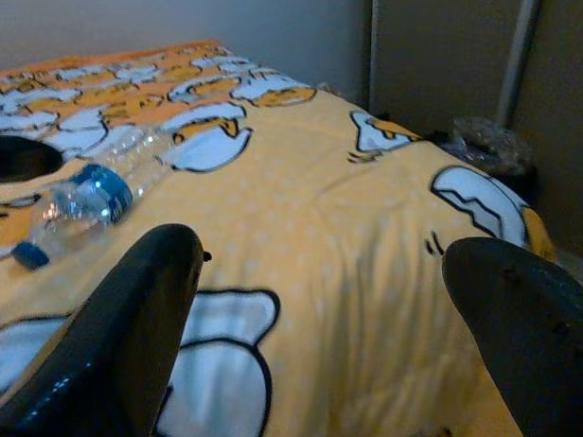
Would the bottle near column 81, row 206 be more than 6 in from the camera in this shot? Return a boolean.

true

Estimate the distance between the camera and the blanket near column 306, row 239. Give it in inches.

13.5

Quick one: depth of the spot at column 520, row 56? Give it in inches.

38.9

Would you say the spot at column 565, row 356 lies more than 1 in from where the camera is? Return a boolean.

true

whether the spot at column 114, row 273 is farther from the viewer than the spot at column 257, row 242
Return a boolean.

false

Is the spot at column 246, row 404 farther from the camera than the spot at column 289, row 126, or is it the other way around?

spot at column 289, row 126

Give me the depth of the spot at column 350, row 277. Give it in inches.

12.8

